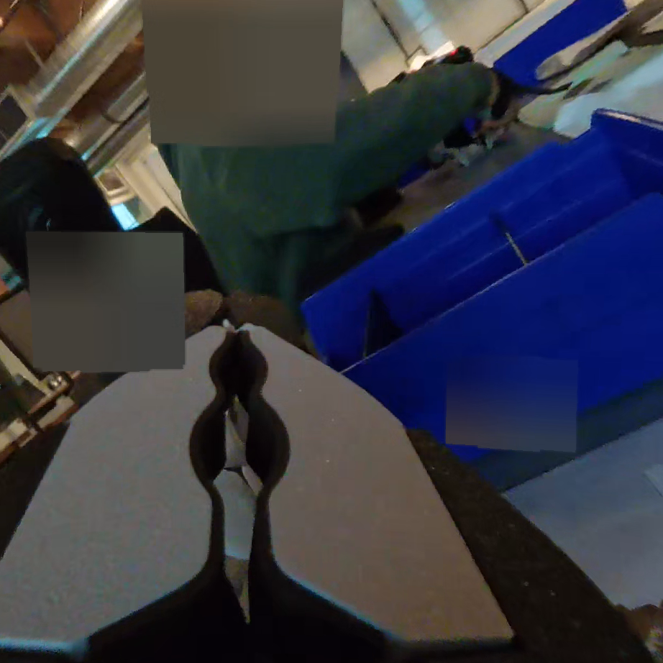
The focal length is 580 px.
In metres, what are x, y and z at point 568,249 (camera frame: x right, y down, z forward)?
(0.112, -0.038, 0.312)

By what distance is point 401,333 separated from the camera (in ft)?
1.806

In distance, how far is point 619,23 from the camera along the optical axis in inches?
50.14

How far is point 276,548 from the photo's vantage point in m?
0.071

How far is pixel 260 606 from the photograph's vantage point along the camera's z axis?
0.073 meters

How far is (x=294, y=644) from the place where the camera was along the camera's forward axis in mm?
69

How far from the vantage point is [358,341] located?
1.844 ft

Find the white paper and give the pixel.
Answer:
(241, 507)

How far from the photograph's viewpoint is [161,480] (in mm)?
79

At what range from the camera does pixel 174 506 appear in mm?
75
